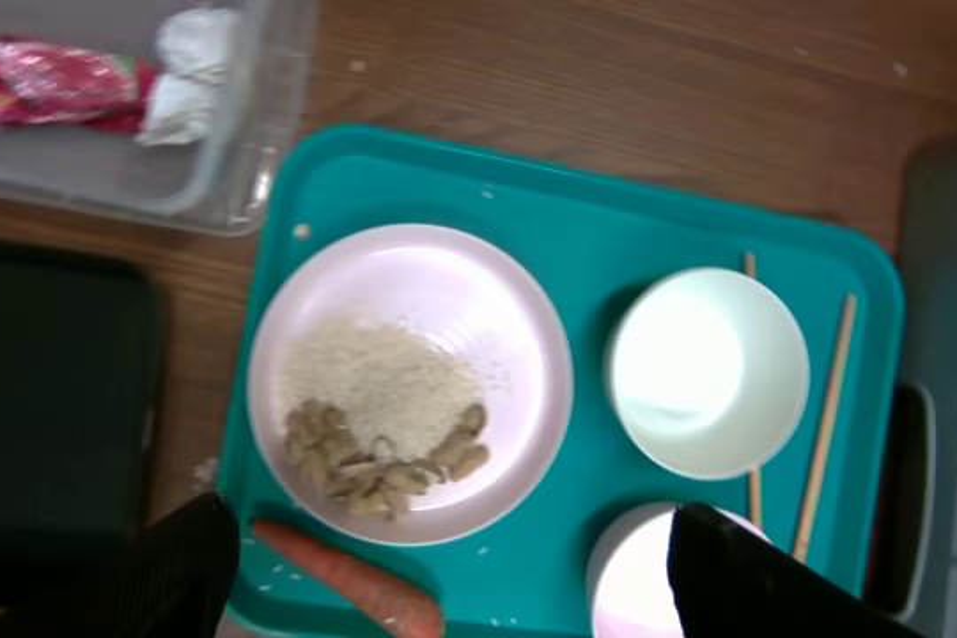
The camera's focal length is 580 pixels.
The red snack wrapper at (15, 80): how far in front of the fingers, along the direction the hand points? 0.252m.
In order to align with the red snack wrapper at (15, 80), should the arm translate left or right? Left.
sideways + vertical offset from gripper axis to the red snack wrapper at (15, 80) 0.231m to the left; 0.054m up.
